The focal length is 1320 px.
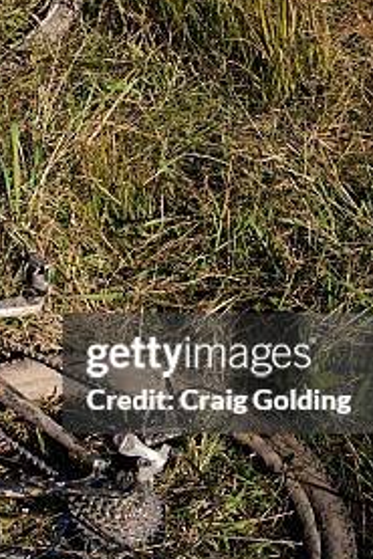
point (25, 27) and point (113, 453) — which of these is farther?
point (25, 27)

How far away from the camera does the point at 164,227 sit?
3602 mm

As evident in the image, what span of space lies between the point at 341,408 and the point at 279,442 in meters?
0.24

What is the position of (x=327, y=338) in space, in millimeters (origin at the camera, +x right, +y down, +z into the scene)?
(359, 148, 3383)

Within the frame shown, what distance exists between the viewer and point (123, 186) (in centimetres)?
361

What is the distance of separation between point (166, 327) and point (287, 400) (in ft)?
1.20

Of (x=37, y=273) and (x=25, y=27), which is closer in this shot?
(x=37, y=273)

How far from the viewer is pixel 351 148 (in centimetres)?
371

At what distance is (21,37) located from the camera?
408 centimetres

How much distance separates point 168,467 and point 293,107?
1.17 metres

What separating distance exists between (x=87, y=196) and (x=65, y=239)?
0.15m

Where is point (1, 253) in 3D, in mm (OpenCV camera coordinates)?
(-493, -69, 3491)

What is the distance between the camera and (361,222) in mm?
3529

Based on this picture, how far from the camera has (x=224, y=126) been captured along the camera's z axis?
375 centimetres

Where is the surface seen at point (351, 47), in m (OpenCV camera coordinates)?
(0.51, -0.71, 4.02)

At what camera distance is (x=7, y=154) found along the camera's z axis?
363 cm

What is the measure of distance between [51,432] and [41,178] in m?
0.86

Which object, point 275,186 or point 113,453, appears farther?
point 275,186

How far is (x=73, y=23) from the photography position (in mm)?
4142

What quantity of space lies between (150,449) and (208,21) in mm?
1510

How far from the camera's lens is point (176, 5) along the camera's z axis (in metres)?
3.94
